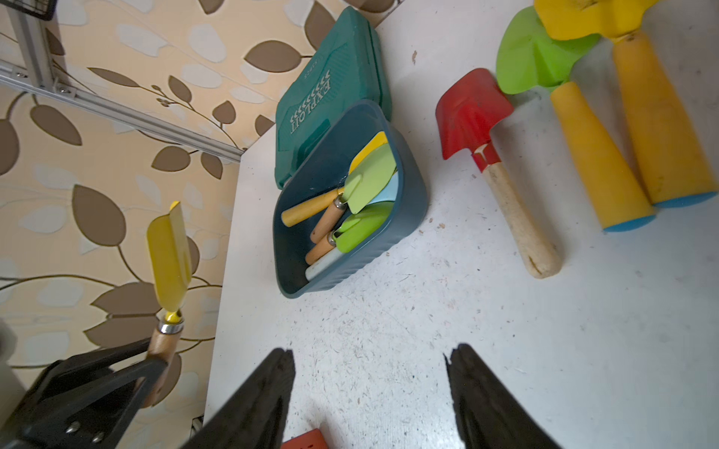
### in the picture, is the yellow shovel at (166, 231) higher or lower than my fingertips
Higher

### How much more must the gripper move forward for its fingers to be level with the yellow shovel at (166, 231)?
14.4 cm

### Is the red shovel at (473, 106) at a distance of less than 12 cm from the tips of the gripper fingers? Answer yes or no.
No

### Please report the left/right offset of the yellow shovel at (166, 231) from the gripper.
Left: 19.1 cm

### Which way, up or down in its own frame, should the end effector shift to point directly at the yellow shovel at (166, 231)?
Down

